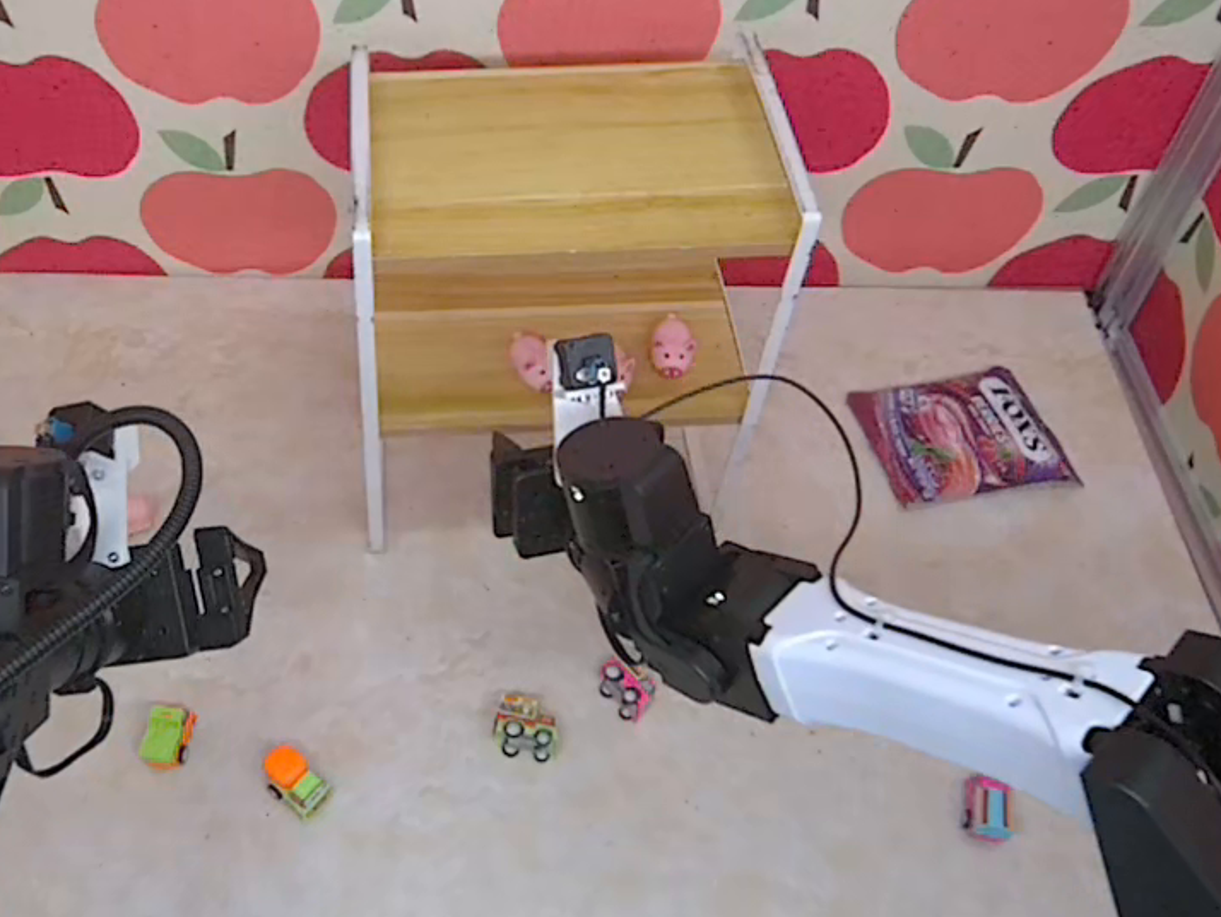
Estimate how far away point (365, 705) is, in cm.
96.4
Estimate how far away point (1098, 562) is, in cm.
104.3
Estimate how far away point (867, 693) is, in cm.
58.4
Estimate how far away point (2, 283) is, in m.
1.26
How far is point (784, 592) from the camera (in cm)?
64.7
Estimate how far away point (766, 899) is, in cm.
86.5
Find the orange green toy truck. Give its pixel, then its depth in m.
(288, 772), 0.892 m
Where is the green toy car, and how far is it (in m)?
(166, 743), 0.918 m
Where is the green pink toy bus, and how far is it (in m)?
(520, 727), 0.918 m
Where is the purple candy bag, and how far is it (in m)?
(979, 430), 1.089 m
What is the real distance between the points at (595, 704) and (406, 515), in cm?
23.1
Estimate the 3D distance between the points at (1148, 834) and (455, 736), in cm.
55.3
